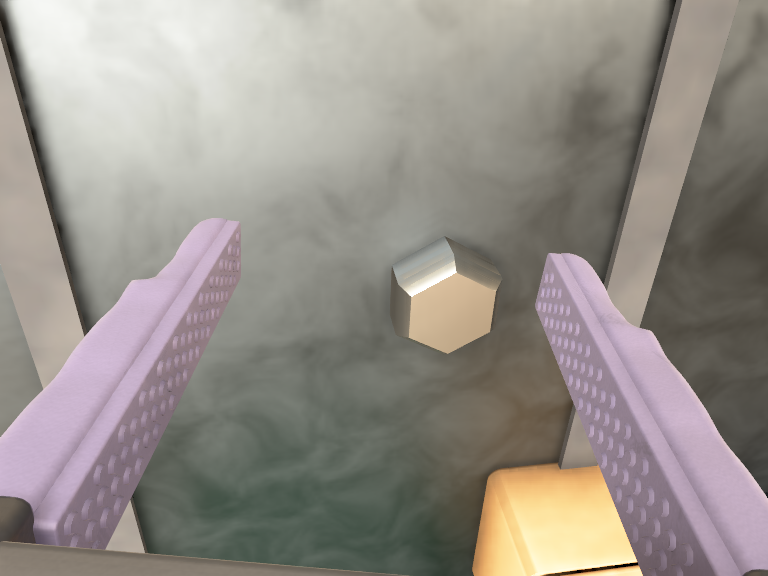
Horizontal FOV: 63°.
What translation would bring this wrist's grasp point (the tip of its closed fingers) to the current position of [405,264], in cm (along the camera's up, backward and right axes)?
(0.7, -19.0, 1.0)

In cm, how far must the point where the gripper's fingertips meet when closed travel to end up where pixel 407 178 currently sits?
17.8

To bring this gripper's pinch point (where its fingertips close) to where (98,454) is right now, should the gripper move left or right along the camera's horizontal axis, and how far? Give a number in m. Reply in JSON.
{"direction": "left", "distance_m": 0.041}

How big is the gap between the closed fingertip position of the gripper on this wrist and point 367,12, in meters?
0.173

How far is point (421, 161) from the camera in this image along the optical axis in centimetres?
33.4

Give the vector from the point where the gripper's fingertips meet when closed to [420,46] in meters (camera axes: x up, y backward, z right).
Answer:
(0.111, -0.134, 0.016)

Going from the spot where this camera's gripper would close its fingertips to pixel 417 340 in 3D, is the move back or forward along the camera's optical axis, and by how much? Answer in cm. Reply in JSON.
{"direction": "forward", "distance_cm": 19.2}

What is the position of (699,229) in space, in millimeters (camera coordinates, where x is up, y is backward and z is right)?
(36, -387, 196)

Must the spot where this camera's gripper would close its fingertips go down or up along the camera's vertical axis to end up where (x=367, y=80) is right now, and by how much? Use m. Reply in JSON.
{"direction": "up", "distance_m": 0.096}

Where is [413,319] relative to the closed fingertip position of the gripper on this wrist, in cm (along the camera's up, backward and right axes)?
(-2.4, -18.3, 1.4)

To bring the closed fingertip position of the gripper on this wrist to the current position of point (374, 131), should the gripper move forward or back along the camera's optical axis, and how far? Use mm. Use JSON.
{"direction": "forward", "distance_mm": 153}

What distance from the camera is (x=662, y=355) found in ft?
0.405

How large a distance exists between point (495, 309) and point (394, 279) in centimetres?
6.1

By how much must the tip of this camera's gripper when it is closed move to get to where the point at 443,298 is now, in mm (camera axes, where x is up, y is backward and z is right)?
(-12, -179, 31)

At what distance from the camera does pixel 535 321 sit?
0.405 metres

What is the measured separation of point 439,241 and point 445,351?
0.065 meters

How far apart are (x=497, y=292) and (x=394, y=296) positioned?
0.194 feet

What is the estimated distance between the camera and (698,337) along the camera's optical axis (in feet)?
1.431

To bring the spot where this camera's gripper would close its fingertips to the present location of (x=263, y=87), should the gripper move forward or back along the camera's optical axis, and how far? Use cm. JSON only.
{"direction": "forward", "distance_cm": 13.3}

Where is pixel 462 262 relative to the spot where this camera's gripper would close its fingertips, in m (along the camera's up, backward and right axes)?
(0.008, -0.175, 0.041)
